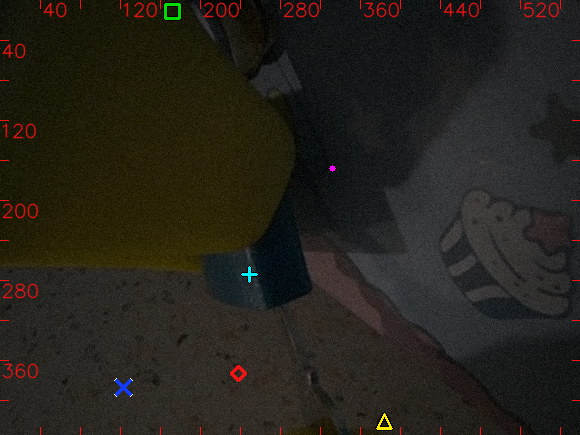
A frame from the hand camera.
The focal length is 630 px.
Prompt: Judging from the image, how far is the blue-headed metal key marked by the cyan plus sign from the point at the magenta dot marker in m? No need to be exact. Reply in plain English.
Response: 0.02 m

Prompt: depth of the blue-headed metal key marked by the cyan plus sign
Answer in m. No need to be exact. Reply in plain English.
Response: I'd estimate 0.08 m.

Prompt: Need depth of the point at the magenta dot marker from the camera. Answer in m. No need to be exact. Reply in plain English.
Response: That's 0.09 m.

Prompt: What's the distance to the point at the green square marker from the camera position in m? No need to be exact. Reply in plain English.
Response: Around 0.06 m.

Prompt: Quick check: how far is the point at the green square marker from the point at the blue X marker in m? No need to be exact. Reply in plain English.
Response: Roughly 0.12 m in a straight line.

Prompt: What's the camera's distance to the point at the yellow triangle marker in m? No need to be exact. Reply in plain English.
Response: 0.14 m or so.

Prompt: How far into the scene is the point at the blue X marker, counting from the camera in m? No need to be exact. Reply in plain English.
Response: The depth is 0.16 m.

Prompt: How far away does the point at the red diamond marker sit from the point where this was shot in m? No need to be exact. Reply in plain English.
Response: I'd estimate 0.15 m.

